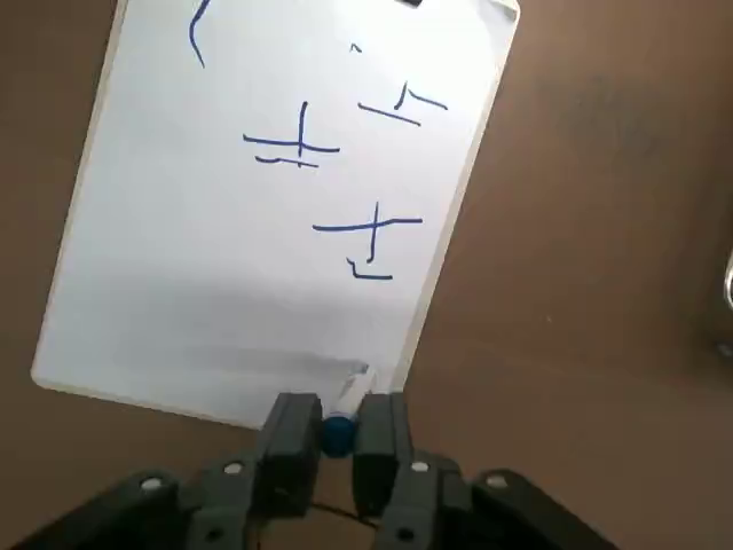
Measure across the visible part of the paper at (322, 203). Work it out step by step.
Physical size ~ 22.2 cm
Endpoints: (85, 147), (451, 234)
Size in the image = sqrt((451 - 85)**2 + (234 - 147)**2) = 376 px
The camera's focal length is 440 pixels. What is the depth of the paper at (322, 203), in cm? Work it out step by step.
Distance = focal length * physical size / size in the image = 440 * 22.2 / 376 = 26.0 cm
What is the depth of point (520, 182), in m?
0.29
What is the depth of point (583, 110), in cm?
29.5
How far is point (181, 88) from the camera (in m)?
0.25
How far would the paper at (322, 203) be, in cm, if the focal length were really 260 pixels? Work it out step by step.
Distance = focal length * physical size / size in the image = 260 * 22.2 / 376 = 15.4 cm
